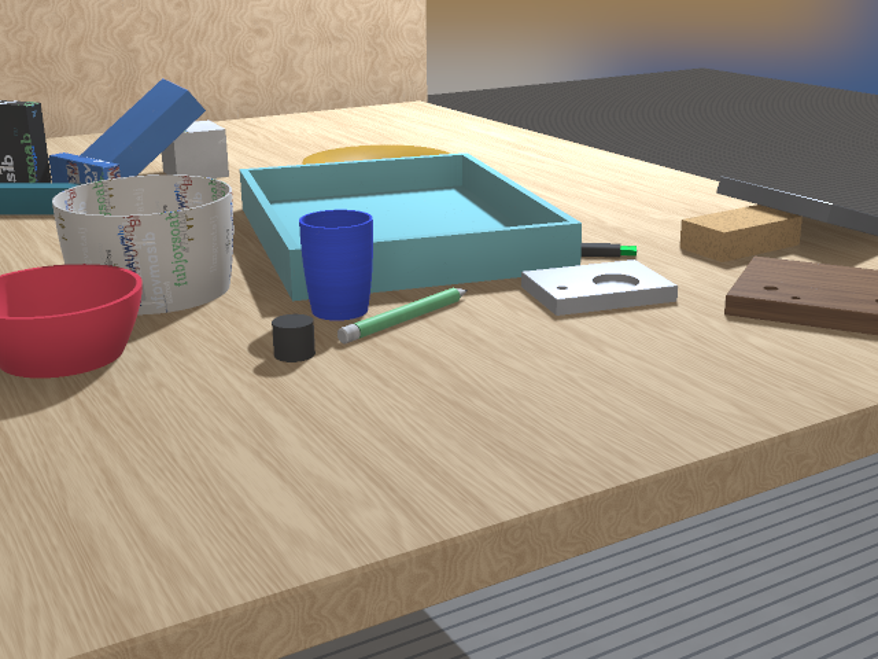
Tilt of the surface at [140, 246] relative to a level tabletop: 87°
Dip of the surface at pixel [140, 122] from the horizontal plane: 38°
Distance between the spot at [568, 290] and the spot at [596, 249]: 11.4 centimetres
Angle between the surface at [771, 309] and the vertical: 0°
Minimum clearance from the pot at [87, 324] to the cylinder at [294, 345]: 7.9 centimetres
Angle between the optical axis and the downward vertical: 70°
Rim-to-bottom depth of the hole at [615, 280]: 0.5 centimetres
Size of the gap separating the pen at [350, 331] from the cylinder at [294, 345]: 1.8 centimetres
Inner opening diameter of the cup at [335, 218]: 4.3 centimetres
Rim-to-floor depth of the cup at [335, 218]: 5.4 centimetres
